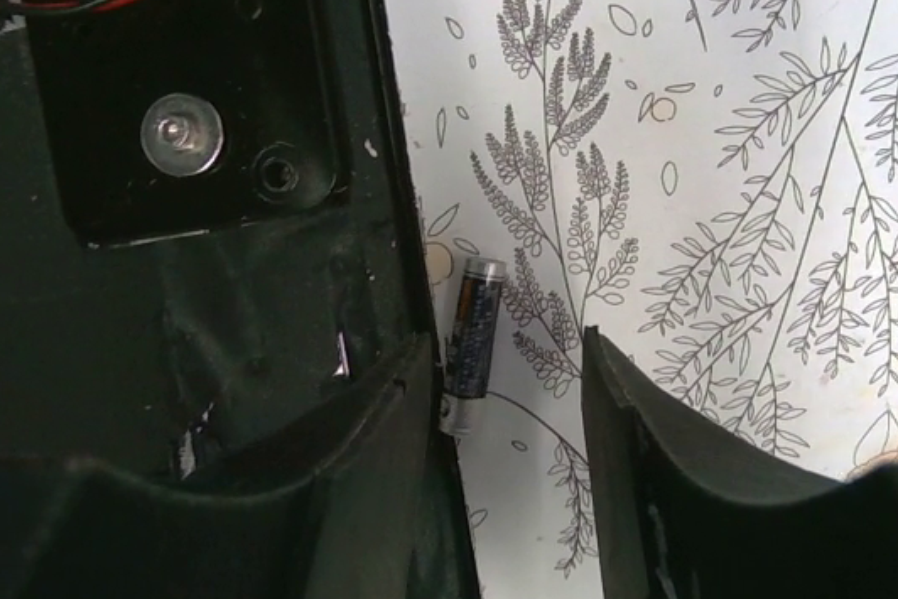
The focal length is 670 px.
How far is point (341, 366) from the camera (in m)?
0.168
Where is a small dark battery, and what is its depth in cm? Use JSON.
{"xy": [473, 341], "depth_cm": 16.0}
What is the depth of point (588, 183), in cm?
16.1
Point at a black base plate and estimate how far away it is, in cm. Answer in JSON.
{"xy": [191, 189], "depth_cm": 16.0}
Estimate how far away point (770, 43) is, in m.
0.158
